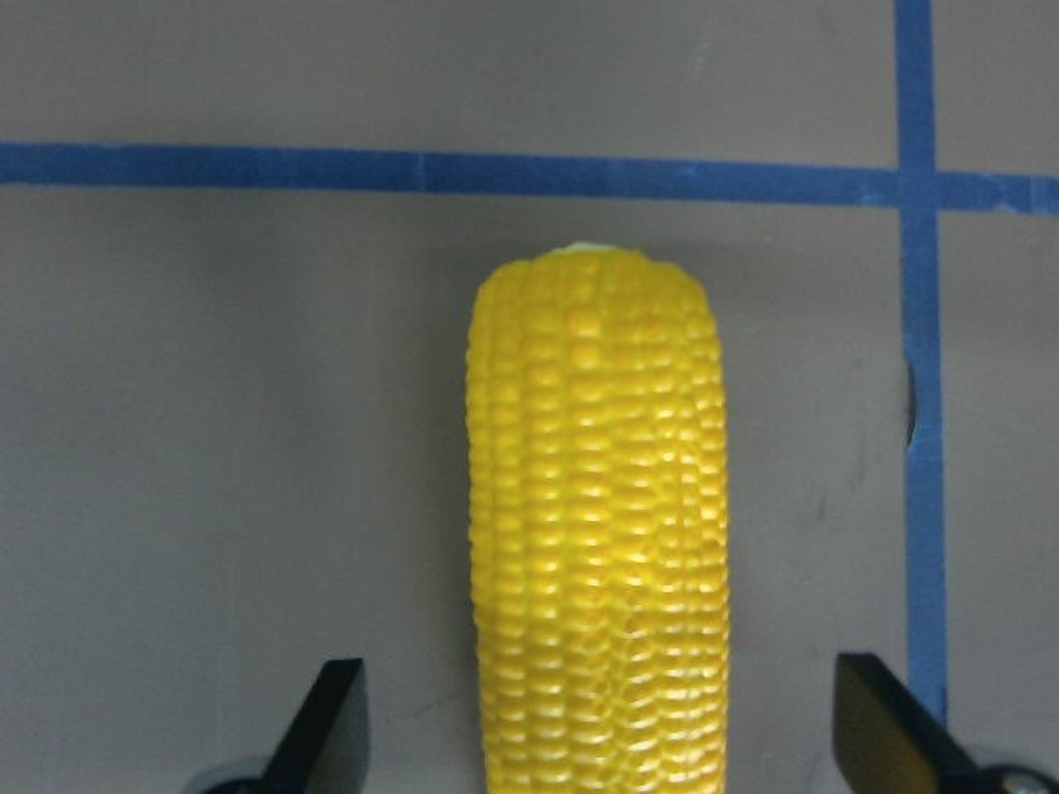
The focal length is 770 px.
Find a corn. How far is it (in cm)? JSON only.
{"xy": [598, 392], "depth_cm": 13.3}
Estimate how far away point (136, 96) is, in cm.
17.2
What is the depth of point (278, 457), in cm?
17.1
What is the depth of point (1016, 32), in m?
0.192
